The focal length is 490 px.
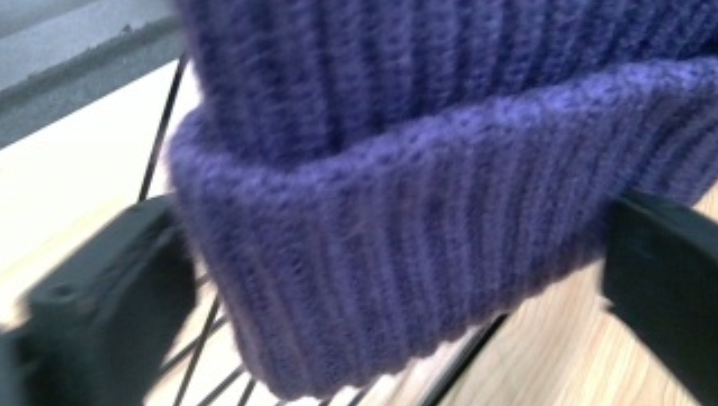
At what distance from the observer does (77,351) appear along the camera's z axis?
0.212ft

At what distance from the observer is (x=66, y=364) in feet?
0.21

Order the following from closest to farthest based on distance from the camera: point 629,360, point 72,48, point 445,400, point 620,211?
point 620,211 → point 445,400 → point 629,360 → point 72,48

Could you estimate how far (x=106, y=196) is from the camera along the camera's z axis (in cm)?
35.1

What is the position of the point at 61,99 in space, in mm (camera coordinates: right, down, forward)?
(-736, -255, 1170)

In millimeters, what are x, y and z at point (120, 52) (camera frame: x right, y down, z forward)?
(-655, -412, 1298)

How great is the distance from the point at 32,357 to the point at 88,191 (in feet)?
1.07

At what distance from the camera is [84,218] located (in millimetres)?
338

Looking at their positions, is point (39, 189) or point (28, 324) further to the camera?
point (39, 189)

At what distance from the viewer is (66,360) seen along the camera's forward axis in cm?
6.5

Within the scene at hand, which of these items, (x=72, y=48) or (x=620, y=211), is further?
(x=72, y=48)

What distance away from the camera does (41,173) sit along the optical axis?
1.163 feet

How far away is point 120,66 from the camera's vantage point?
1266 millimetres

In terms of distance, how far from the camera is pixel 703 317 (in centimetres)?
7.3

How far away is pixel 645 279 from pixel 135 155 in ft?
1.22

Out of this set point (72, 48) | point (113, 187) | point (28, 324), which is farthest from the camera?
point (72, 48)

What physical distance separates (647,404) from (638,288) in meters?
0.28

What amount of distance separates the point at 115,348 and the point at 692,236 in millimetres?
87

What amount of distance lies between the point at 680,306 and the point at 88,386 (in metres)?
0.09

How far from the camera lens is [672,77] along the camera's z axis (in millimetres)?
84

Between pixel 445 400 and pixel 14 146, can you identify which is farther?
pixel 14 146

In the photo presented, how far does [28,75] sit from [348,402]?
1316 millimetres

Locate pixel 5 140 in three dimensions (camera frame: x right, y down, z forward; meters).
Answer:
(-0.805, -0.143, 1.075)
